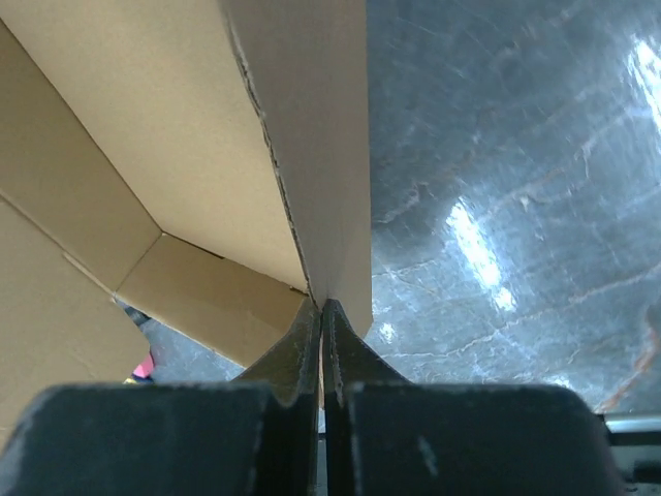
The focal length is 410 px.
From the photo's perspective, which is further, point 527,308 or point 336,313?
point 527,308

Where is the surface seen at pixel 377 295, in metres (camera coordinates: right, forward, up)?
(0.037, 0.309, -0.035)

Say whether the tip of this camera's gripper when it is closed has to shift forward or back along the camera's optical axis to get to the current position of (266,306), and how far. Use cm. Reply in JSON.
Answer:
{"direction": "forward", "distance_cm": 11.8}

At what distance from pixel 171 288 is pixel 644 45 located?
29.8cm

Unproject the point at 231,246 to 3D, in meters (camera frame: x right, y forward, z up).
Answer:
(-0.066, 0.274, 0.002)

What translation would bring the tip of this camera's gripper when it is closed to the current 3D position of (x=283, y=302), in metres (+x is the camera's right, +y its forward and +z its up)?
(-0.028, 0.117, -0.014)

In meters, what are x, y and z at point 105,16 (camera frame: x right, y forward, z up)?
(-0.093, 0.166, 0.097)

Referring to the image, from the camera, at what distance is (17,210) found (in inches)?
8.99

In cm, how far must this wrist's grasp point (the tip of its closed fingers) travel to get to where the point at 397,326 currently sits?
17.6

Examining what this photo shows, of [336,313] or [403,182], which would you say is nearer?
[336,313]

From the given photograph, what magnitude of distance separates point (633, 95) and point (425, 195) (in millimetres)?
113

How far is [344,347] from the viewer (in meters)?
0.096

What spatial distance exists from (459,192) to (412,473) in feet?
0.763

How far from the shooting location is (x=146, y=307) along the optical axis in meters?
0.282

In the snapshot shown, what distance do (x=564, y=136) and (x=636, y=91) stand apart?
0.033 m

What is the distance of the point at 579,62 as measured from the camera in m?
0.189

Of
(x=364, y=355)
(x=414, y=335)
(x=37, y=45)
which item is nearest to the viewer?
(x=364, y=355)

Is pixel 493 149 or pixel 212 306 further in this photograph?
pixel 212 306

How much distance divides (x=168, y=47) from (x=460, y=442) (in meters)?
0.179

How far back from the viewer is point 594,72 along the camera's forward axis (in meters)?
0.188

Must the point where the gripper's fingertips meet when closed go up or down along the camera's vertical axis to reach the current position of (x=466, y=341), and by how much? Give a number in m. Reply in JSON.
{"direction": "down", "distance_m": 0.045}

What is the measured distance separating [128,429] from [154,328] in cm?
52.7

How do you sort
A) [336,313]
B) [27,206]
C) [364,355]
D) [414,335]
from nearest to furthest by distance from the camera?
[364,355]
[336,313]
[27,206]
[414,335]

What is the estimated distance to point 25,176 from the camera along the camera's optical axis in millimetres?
229

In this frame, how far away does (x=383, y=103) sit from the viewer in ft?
0.802

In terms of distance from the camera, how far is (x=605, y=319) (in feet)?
0.763

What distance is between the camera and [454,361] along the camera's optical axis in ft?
0.979
